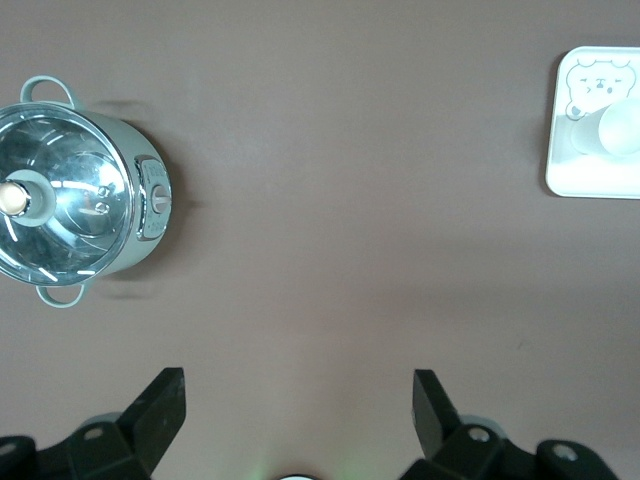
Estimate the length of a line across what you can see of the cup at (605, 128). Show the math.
True size ≈ 6.9 cm
Opposite edges: (605, 107), (605, 155)
Size in pixels = 155 - 107 = 48 px
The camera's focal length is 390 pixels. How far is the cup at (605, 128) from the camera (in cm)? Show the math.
Depth = focal length × true size / size in pixels = 390 × 6.9 / 48 = 56.1 cm
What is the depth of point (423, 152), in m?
0.613
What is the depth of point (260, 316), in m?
0.663
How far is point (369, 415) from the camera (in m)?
0.682
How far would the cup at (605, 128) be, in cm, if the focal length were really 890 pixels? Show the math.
Depth = focal length × true size / size in pixels = 890 × 6.9 / 48 = 127.9 cm
